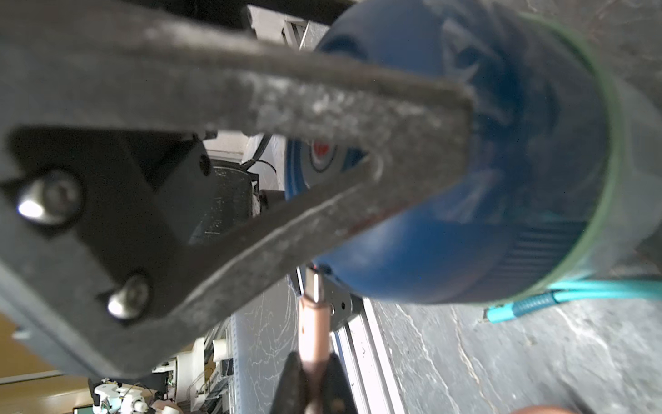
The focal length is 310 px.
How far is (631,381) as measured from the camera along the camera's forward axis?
4.64 inches

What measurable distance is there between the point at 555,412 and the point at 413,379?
0.289ft

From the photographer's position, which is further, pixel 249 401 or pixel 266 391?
pixel 249 401

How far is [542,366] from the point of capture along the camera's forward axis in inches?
5.63

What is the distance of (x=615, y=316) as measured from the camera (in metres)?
0.12

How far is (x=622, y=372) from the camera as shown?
12.0 cm

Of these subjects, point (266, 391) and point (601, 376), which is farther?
point (266, 391)

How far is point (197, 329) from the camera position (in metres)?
0.07

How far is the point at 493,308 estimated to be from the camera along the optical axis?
0.521ft

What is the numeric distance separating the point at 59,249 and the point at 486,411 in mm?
192

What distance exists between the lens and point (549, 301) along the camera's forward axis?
0.14 m

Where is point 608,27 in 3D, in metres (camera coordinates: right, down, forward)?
(0.110, -0.067, 0.124)

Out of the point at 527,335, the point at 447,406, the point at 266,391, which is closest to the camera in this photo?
the point at 527,335

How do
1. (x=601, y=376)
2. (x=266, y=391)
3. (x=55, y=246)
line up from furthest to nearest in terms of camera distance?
(x=266, y=391)
(x=601, y=376)
(x=55, y=246)

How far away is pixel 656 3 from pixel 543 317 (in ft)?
0.39

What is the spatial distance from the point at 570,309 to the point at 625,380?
0.083 feet

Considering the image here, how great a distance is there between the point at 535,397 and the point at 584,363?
0.03 m

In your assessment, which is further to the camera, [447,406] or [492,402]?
[447,406]

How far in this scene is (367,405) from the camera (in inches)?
9.91

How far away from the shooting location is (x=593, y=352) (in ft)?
0.42

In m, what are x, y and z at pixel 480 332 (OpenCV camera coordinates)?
(0.079, 0.062, 0.169)

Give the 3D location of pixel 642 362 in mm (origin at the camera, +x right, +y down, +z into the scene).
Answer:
(110, 51, 115)

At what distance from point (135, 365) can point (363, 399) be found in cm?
23.3
